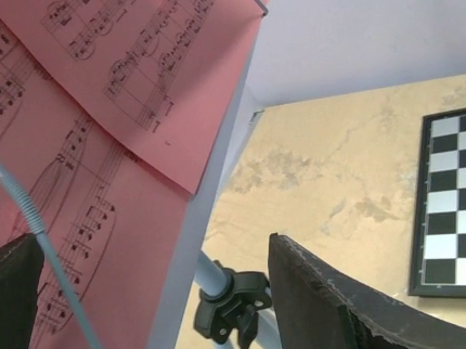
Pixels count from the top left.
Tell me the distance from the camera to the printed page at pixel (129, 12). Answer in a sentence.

The camera is 25.3 cm from the printed page at pixel (129, 12).

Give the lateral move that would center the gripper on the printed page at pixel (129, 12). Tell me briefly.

Approximately 1.9 cm left.

